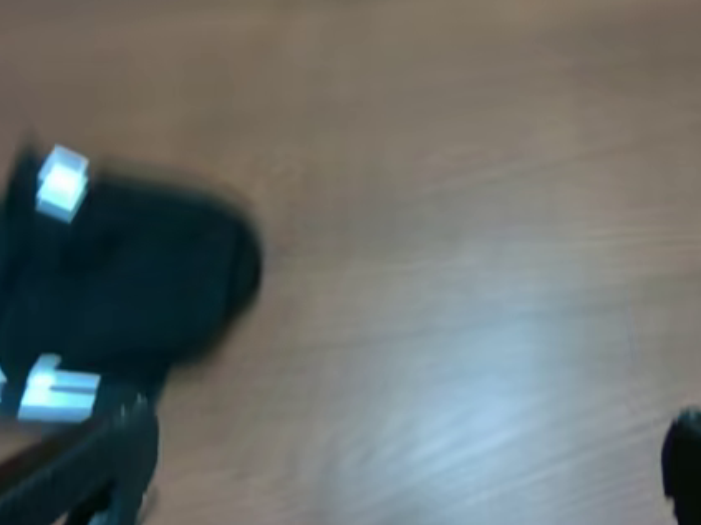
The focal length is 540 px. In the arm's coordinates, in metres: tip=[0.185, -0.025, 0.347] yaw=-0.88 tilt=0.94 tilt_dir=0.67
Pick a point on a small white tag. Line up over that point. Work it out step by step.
Small white tag: pixel (65, 171)
Where the gripper would land: (400, 497)
Error right in the picture ≈ -0.270 m
Error up in the picture ≈ 0.227 m
Picture right, in the arm's axes = (cos(yaw), sin(yaw)) = (cos(-0.88), sin(-0.88)) = (0.637, -0.771)
Picture up, in the arm's axes = (-sin(yaw), cos(yaw)) = (0.771, 0.637)
Move = error right * picture right + error up * picture up = -0.270 * (0.637, -0.771) + 0.227 * (0.771, 0.637) = (0.003, 0.353) m
New position = tip + move = (0.185, -0.025) + (0.003, 0.353) = (0.188, 0.328) m
Distance to move = sqrt(0.003^2 + 0.353^2) = 0.353 m
Lined up before moving (within 0.02 m)? 0.353 >= 0.02, so no
